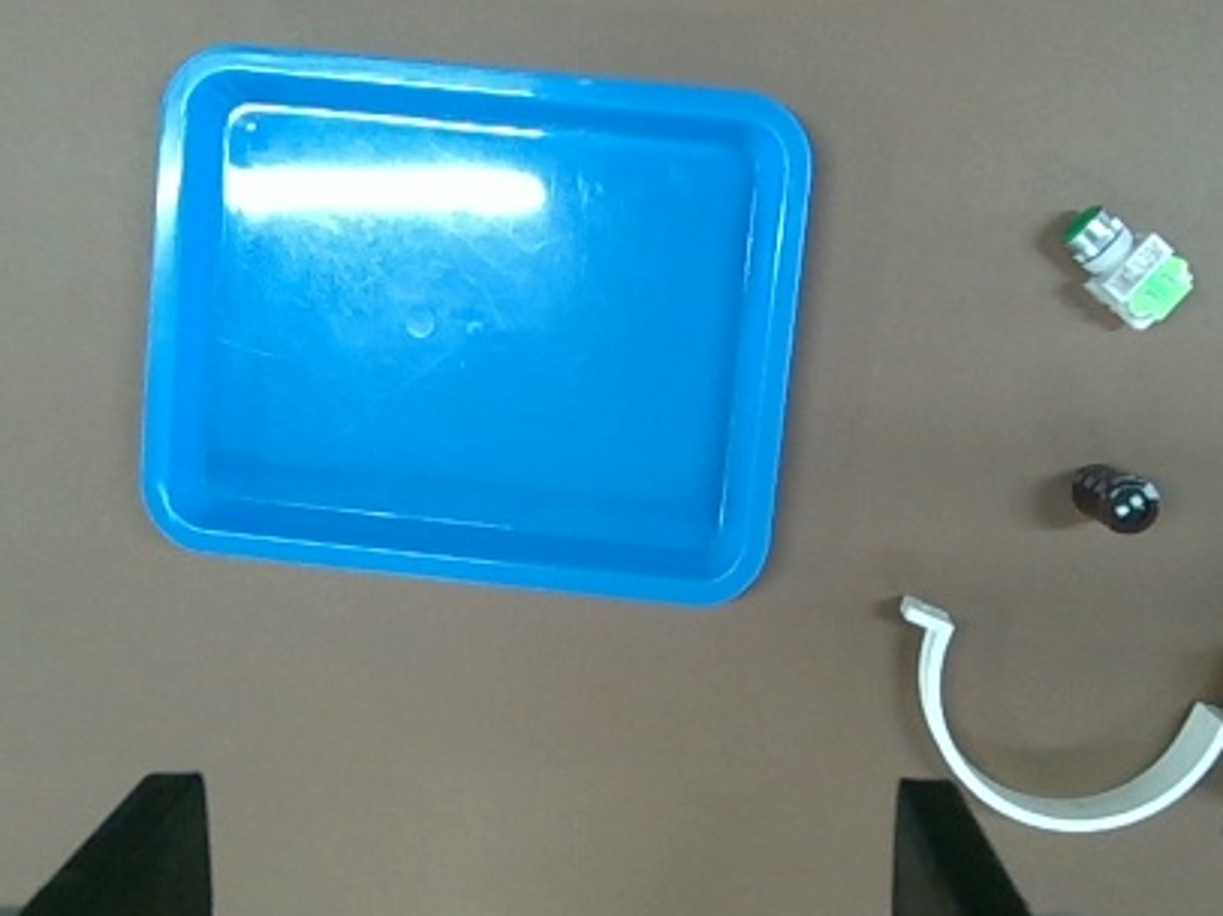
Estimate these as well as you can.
Q: Direction check: does moving the capacitor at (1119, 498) to the blue tray at (477, 308) mean going left or right in the image?
A. left
B. right
A: A.
Q: Is the blue tray at (477, 308) less than 0.1 metres in width?
A. Yes
B. No
A: B.
Q: Image-space vertical direction of the capacitor relative to the blue tray at (477, 308): up or down?
A. up
B. down
A: B.
